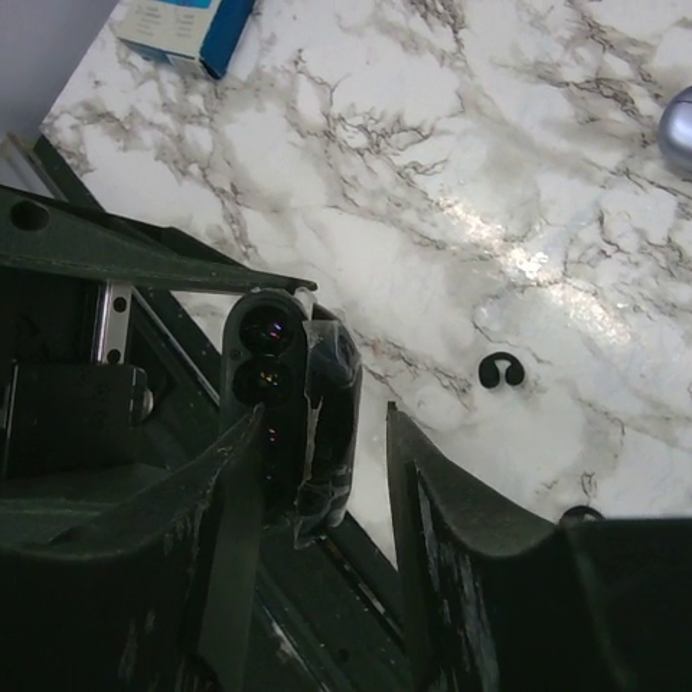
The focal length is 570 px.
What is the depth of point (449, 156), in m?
0.38
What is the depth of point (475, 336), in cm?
35.6
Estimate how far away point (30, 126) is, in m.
0.62
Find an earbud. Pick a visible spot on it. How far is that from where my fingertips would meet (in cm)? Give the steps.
Where the fingertips would meet: pixel (326, 424), depth ≈ 14.9 cm
Earbud: pixel (488, 371), depth ≈ 34.0 cm
Forward = object depth − fingertip depth = 34.0 − 14.9 = 19.1 cm
Right of the fingertips ≈ 8.9 cm
Down from the fingertips ≈ -0.6 cm
Distance = √(forward² + right² + down²) = √(19.1² + 8.9² + (-0.6)²) = 21.1 cm
